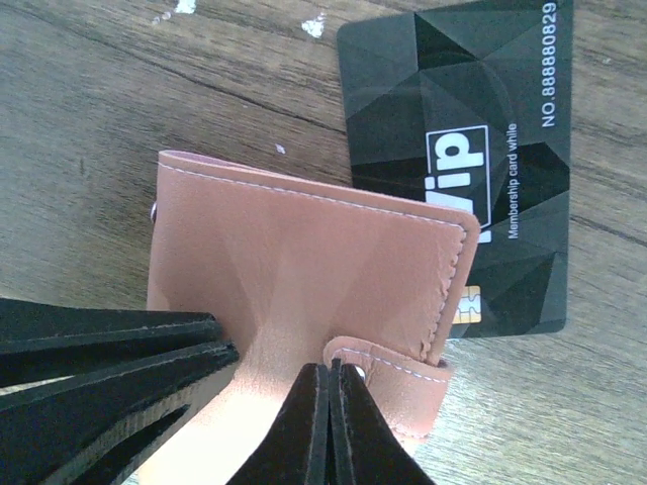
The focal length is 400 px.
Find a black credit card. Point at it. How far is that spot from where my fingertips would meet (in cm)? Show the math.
Where the fingertips would meet: at (328, 384), depth: about 9.5 cm
Black credit card: at (457, 91), depth: about 9.3 cm
Ahead = object depth - fingertip depth = 9.3 - 9.5 = -0.2 cm
Right of the fingertips: about 3.1 cm
Down from the fingertips: about -7.0 cm
Distance = sqrt(ahead^2 + right^2 + down^2) = sqrt((-0.2)^2 + 3.1^2 + (-7.0)^2) = 7.7 cm
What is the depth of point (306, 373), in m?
0.084
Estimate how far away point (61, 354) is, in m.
0.075
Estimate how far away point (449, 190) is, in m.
0.100
